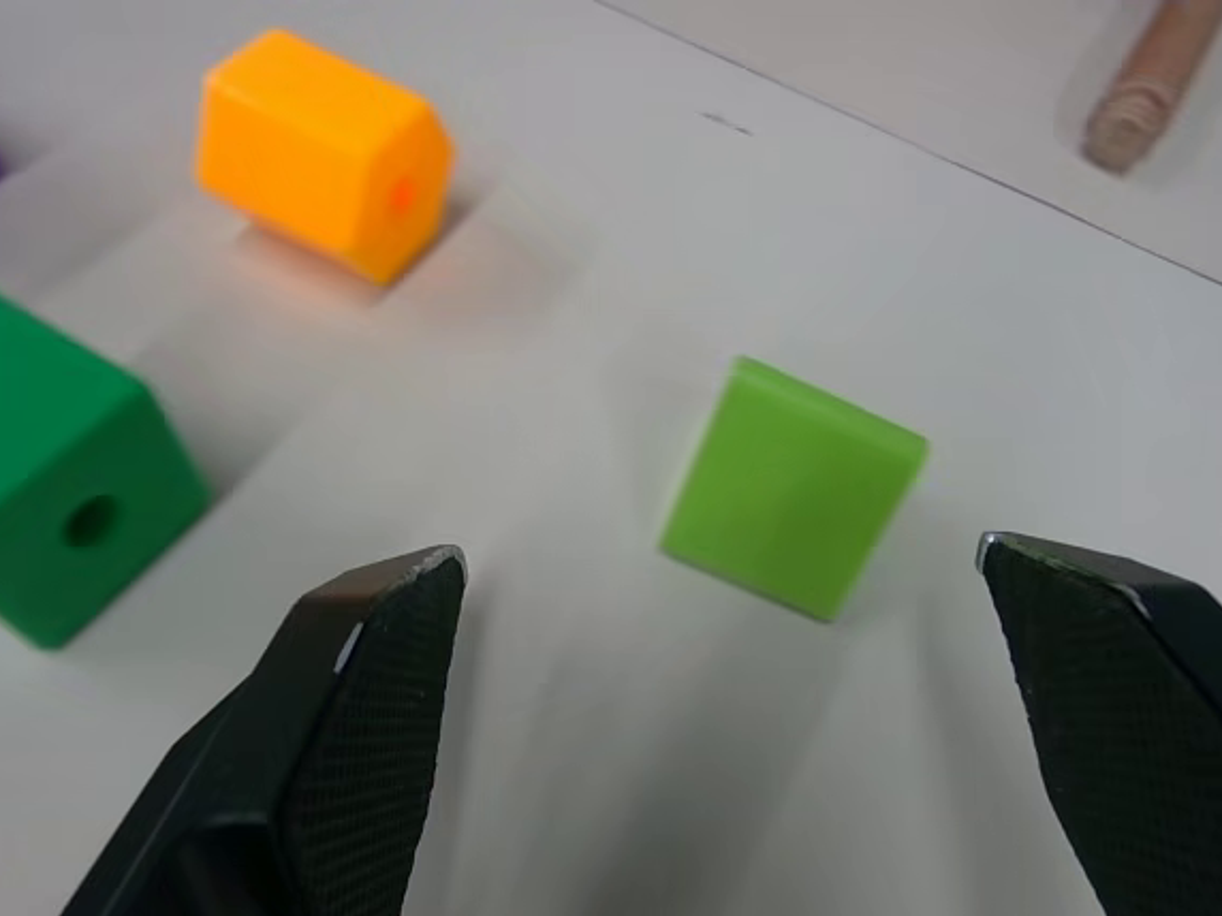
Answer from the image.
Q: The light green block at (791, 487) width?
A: 2.7cm
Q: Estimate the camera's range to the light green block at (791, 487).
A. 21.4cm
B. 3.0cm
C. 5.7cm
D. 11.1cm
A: D. 11.1cm
